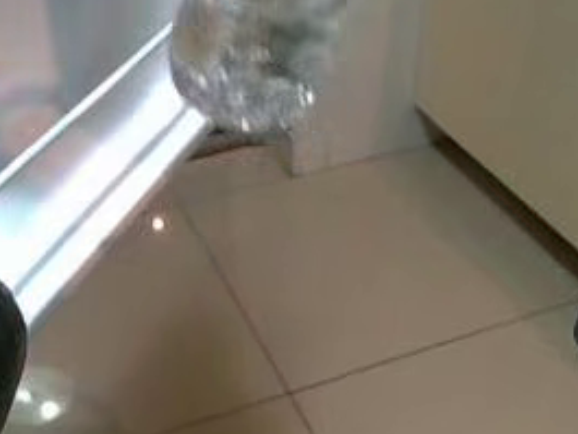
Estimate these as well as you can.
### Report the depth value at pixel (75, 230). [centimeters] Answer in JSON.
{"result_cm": 34}

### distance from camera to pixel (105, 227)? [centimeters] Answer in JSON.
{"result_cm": 34}

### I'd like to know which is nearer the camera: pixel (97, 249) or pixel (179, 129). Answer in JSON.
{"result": "pixel (97, 249)"}

